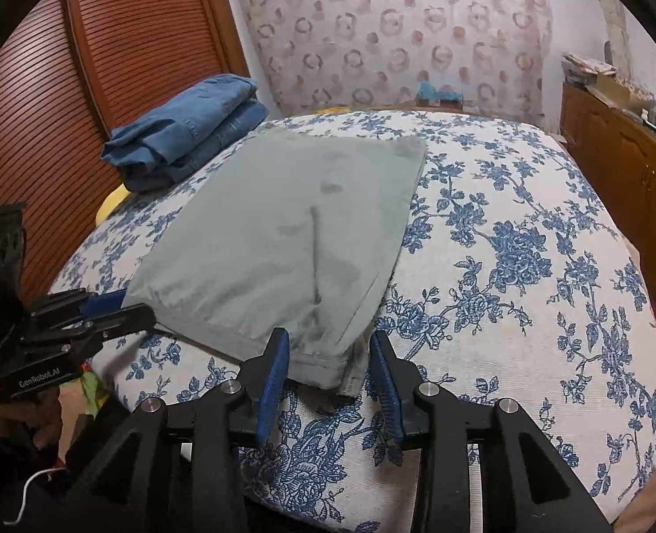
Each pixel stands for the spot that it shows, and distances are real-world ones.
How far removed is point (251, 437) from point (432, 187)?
8.77 inches

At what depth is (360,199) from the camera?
0.21 m

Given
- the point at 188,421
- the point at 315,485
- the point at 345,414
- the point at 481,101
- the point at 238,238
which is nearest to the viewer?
the point at 188,421

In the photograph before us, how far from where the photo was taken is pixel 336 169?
0.24m

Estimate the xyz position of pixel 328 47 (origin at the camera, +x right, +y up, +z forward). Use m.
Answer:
(0.005, 1.638, 1.560)

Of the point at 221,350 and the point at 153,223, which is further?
the point at 153,223

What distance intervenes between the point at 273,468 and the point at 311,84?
7.664 ft

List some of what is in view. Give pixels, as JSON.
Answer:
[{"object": "reddish slatted wooden door", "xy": [70, 87]}]

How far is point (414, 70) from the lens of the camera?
151.8cm

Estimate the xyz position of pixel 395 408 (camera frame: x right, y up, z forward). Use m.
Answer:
(0.020, -0.042, 0.071)

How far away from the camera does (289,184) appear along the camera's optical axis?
243 millimetres

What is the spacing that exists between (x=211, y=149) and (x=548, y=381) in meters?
0.47

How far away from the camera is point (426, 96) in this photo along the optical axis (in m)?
1.56

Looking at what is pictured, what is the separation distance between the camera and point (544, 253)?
5.75 inches

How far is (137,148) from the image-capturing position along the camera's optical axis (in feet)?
0.96

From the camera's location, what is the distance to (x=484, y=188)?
8.06 inches

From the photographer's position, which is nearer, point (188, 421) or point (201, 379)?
point (188, 421)

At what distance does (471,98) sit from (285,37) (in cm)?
149.4
